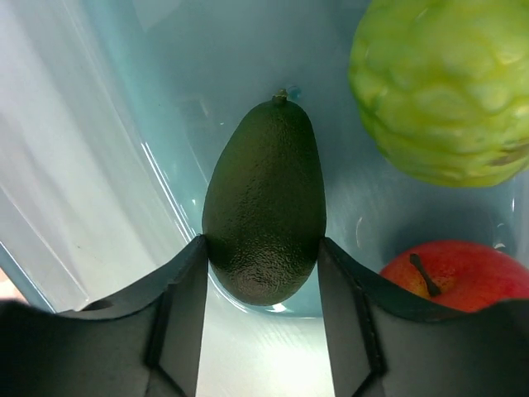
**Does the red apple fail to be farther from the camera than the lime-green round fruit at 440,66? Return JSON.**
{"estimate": "no"}

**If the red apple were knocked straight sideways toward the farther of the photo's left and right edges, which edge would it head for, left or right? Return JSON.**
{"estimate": "left"}

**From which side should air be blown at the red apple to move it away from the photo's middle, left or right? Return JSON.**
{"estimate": "left"}

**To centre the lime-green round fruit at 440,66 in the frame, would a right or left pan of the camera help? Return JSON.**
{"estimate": "right"}

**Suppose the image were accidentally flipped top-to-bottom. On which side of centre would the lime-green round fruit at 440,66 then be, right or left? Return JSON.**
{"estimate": "right"}

